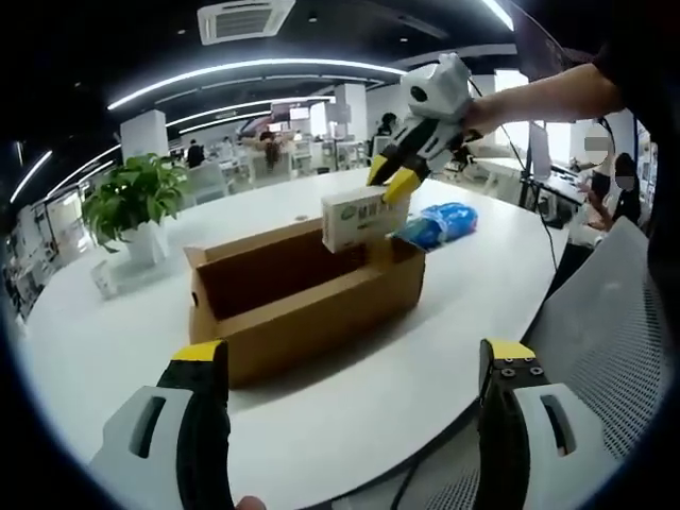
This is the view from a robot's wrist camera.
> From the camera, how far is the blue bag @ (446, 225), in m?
0.461
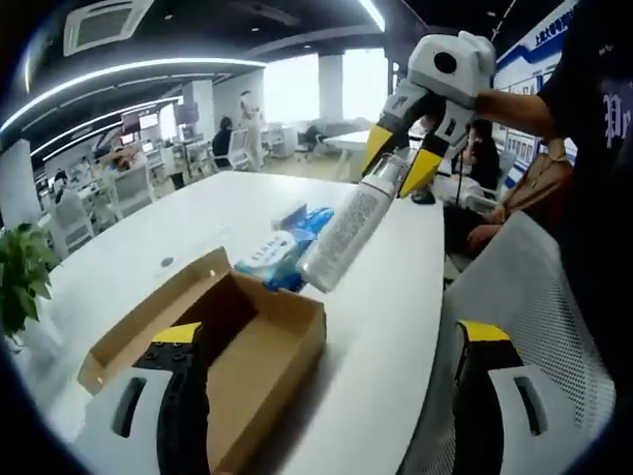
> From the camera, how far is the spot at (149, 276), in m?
0.413
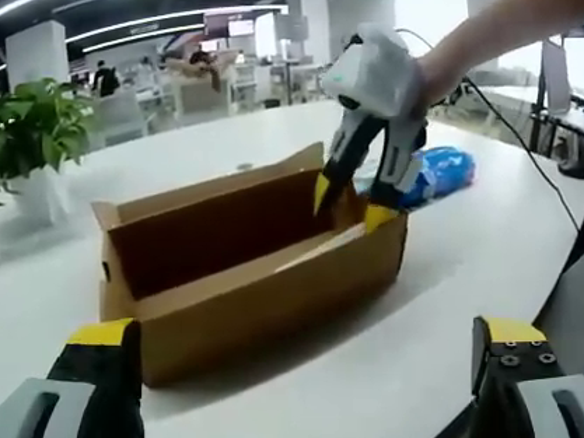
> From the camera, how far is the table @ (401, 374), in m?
0.219
